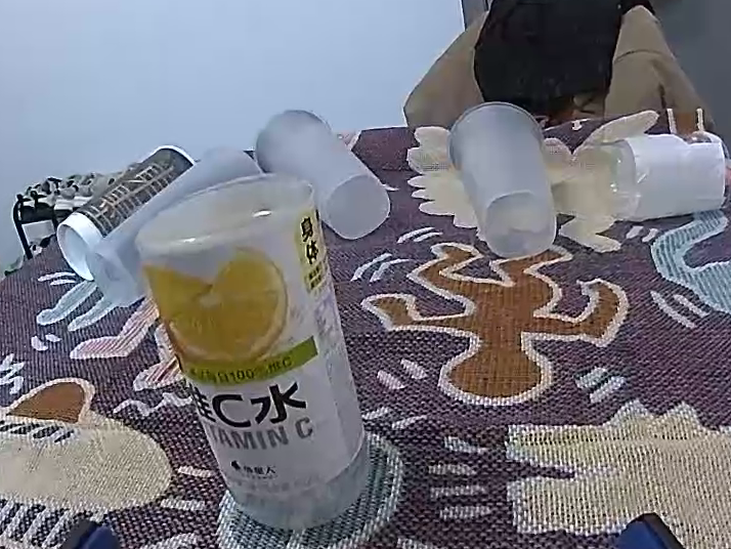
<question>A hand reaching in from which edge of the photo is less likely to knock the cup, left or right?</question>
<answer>Left</answer>
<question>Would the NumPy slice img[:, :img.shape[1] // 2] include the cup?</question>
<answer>No</answer>
